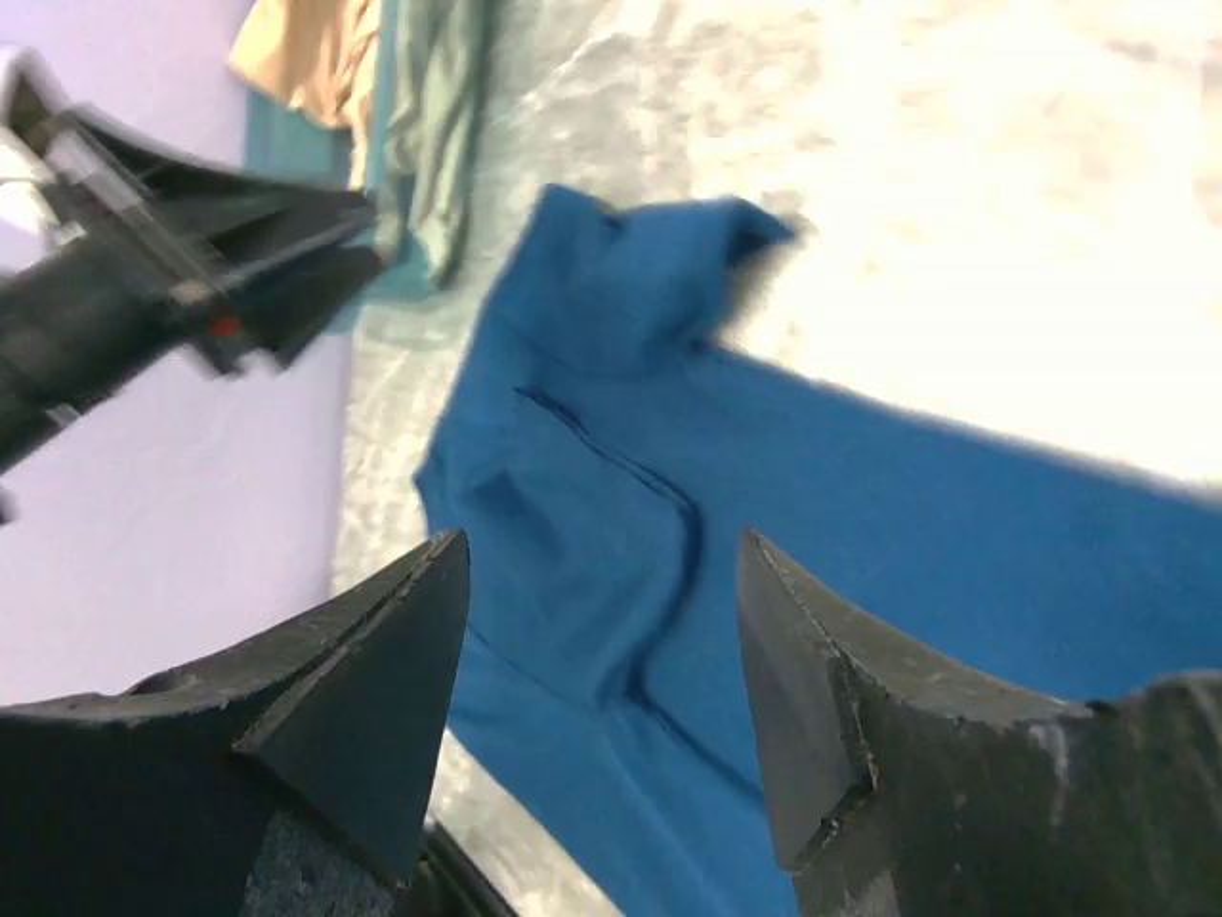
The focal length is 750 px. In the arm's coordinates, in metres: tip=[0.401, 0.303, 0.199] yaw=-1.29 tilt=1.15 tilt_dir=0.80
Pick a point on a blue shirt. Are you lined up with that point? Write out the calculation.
Blue shirt: at (821, 516)
Spot straight below the gripper: (988, 517)
Error right in the image ≈ -0.069 m
Error up in the image ≈ -0.002 m
Image right, in the arm's axes = (cos(yaw), sin(yaw)) = (cos(-1.29), sin(-1.29)) = (0.277, -0.961)
Image up, in the arm's axes = (-sin(yaw), cos(yaw)) = (0.961, 0.277)
Move = error right * image right + error up * image up = -0.069 * (0.277, -0.961) + (-0.002) * (0.961, 0.277) = (-0.021, 0.066) m
Goal = tip + move = (0.401, 0.303) + (-0.021, 0.066) = (0.380, 0.369) m
Length of the move = sqrt((-0.021)^2 + 0.066^2) = 0.069 m
Lined up (within 0.02 m)? 0.069 >= 0.02, so no
